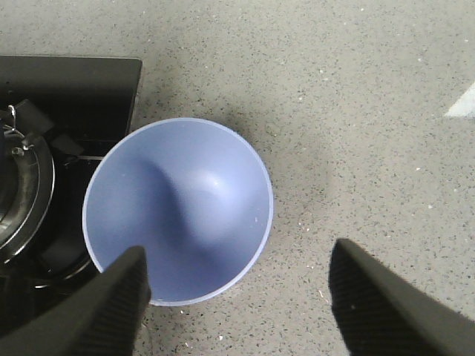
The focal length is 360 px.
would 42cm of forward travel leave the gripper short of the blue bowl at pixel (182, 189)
No.

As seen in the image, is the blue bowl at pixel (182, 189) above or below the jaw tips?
Above.

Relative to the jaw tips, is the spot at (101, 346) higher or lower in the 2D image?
Lower.

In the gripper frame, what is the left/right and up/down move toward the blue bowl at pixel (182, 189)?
Left by 5.3cm, down by 6.9cm.

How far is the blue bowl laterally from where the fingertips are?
Left by 5.3cm.

